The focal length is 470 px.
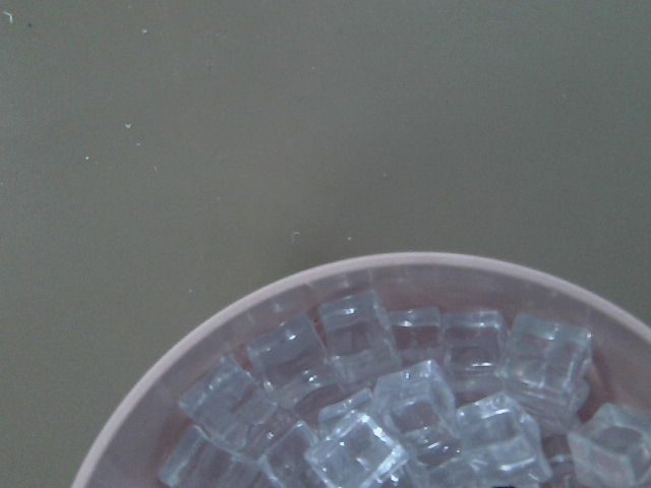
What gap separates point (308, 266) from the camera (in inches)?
8.79

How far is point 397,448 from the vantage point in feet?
0.522

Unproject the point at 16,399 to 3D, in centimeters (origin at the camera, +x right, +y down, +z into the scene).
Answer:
(-14.1, 7.0, 21.5)

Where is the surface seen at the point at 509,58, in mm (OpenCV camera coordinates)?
(90, -93, 232)

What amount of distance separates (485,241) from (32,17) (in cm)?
24.8

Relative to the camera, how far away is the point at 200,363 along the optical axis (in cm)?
14.9

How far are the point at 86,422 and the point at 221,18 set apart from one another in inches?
7.94

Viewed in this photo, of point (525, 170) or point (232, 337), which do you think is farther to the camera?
point (525, 170)

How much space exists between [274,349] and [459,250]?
0.108 meters

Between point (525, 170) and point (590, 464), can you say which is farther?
point (525, 170)

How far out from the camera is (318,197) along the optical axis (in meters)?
0.225

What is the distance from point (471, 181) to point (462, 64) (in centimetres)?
5.8

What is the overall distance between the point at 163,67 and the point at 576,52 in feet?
0.666

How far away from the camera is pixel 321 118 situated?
0.229m

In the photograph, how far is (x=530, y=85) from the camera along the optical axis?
23.1 centimetres

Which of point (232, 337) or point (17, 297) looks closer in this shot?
point (232, 337)

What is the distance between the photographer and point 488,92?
231 millimetres

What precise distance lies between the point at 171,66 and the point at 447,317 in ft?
0.576

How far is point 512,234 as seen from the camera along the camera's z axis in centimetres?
22.4

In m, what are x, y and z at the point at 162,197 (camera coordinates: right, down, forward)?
(-0.078, -0.023, 0.225)

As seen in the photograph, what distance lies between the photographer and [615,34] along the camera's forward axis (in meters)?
0.234
